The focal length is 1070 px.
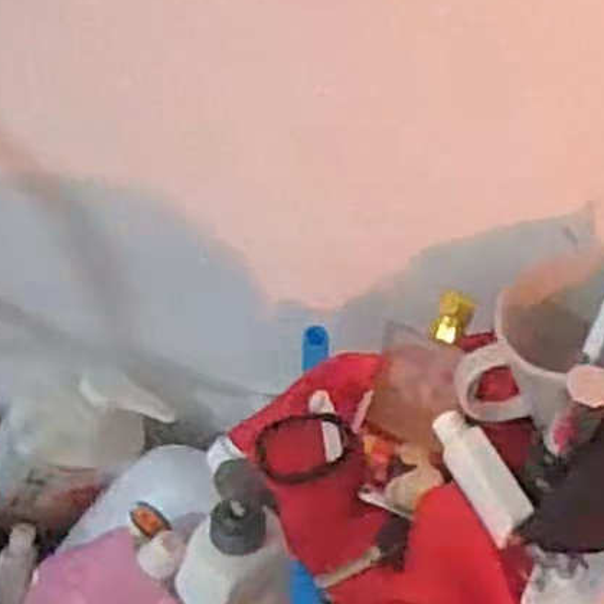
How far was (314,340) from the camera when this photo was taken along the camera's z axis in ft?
2.137

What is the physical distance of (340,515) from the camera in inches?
22.99

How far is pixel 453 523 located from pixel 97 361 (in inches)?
12.24

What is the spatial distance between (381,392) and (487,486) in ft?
0.325

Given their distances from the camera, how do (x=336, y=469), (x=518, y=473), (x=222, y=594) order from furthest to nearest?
(x=222, y=594)
(x=336, y=469)
(x=518, y=473)

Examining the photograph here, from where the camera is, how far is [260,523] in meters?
0.681

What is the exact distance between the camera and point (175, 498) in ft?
2.766

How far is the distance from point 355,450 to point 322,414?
29mm

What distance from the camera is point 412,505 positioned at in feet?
1.848

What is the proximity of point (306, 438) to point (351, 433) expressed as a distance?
0.026m

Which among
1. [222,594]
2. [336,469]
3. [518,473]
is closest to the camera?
[518,473]

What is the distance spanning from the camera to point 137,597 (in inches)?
29.61

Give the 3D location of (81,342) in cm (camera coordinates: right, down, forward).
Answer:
(-15.1, 2.8, 75.8)

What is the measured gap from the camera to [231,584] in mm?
681

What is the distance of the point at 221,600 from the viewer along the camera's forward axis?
689mm

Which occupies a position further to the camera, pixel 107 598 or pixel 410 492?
pixel 107 598

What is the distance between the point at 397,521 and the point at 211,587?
17.3 centimetres

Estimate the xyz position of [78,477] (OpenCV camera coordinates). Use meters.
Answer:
(-0.160, 0.128, 0.790)

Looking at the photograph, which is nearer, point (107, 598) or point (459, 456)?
point (459, 456)

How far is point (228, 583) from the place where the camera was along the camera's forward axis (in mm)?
682

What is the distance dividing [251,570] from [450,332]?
206mm

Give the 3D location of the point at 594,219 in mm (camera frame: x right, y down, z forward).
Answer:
(166, -47, 596)

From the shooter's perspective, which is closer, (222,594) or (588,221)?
(588,221)
